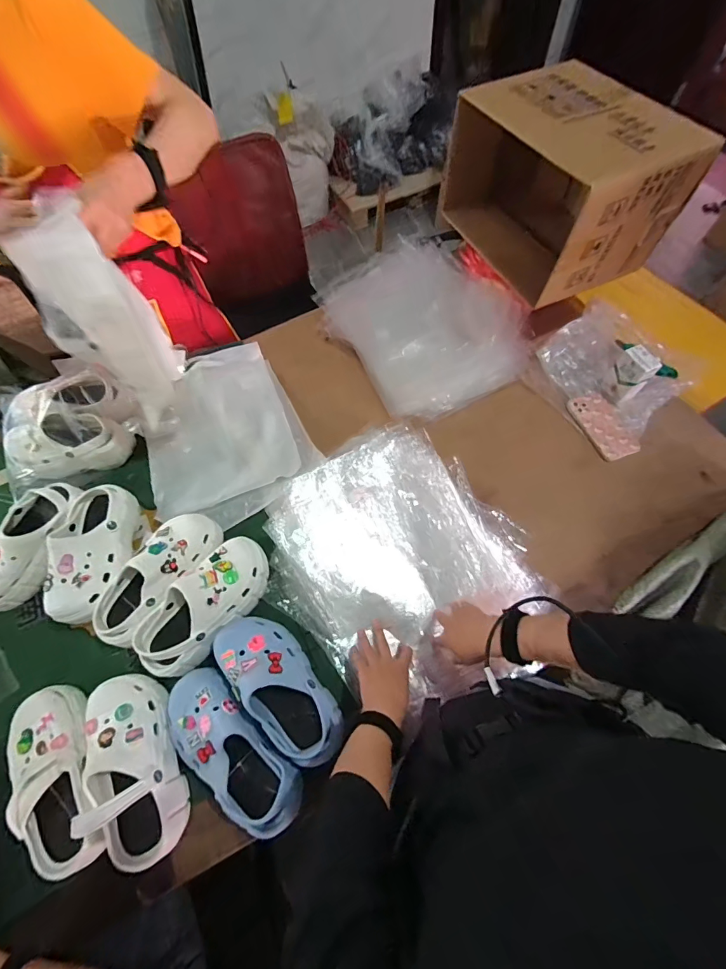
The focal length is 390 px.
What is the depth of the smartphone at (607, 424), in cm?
83.7
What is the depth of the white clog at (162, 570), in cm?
67.6
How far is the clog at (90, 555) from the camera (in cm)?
71.3
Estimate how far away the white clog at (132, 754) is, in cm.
56.1
